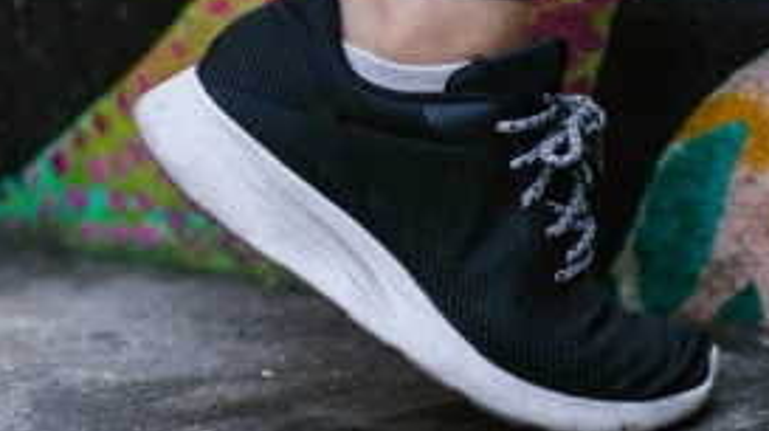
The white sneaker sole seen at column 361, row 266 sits 47.1 inches from the camera.
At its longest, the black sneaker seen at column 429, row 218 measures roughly 9.9 inches.
